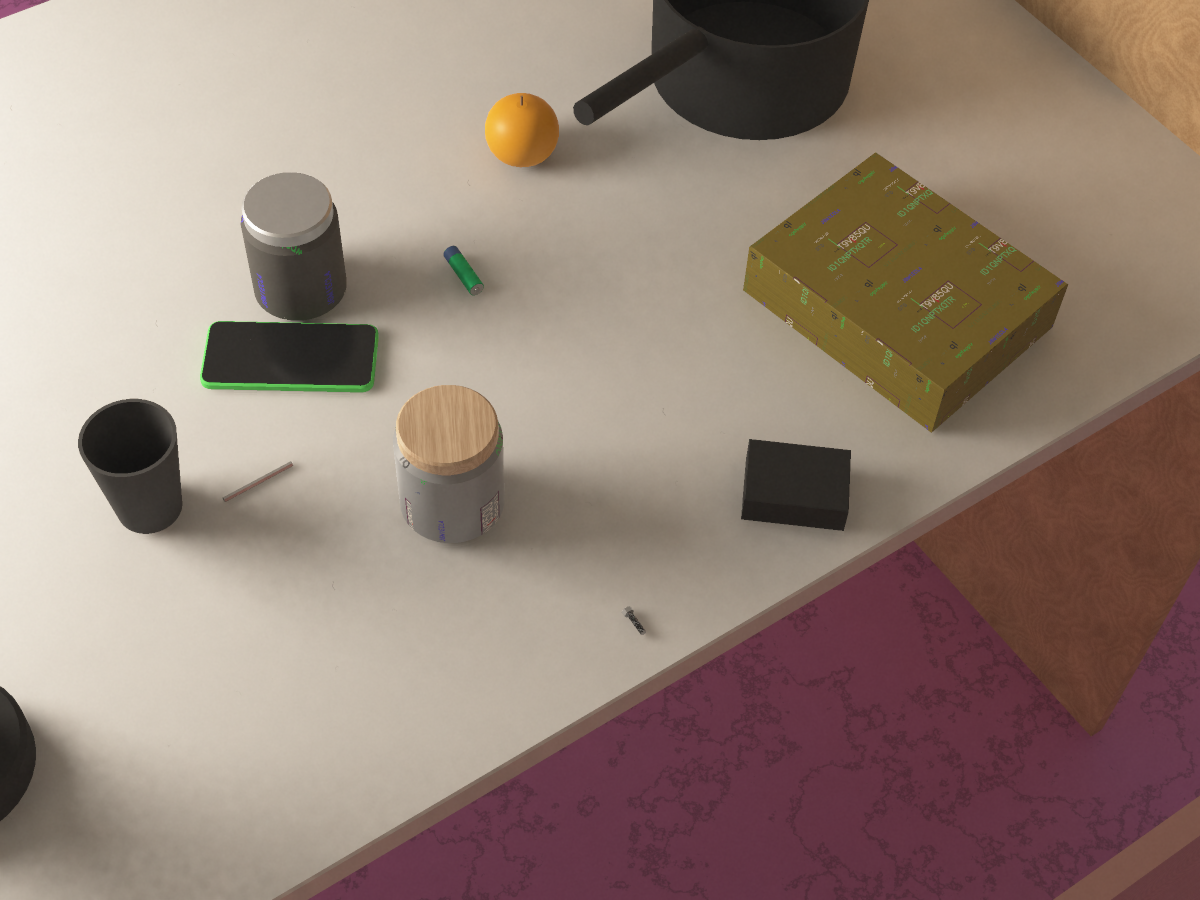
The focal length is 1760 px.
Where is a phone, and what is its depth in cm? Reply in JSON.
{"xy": [290, 356], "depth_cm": 147.0}
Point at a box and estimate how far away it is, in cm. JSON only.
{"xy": [796, 485], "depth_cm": 138.3}
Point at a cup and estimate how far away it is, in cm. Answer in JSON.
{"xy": [130, 450], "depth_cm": 136.9}
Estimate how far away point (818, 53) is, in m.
1.574
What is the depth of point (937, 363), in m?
1.422
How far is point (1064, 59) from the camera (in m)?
1.725
